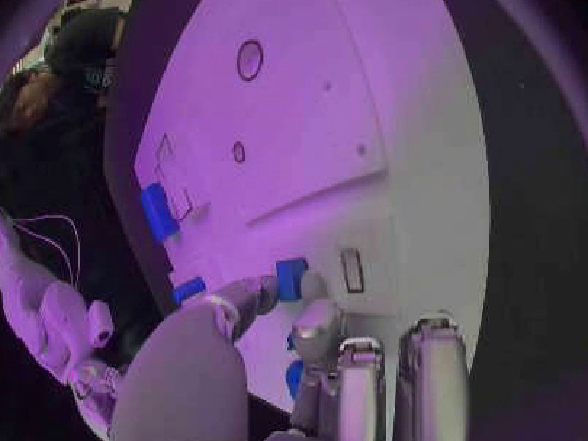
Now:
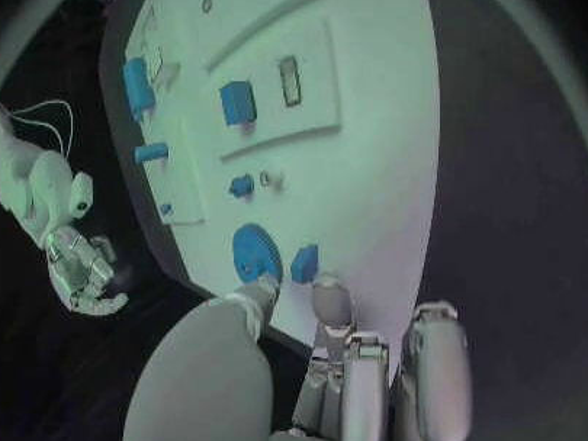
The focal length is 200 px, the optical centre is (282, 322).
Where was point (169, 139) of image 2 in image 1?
[204, 275]
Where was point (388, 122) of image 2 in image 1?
[448, 296]
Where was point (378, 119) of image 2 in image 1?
[439, 294]
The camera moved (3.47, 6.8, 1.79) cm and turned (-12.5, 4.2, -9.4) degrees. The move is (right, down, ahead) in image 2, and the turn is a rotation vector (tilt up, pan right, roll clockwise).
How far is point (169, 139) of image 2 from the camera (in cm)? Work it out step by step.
Match in image 1: (204, 275)
Lens distortion: too large to triangulate
Estimated depth ≈ 17.2 cm
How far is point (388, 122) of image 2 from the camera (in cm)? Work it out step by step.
Match in image 1: (448, 296)
Lens distortion: too large to triangulate
Estimated depth ≈ 7.6 cm
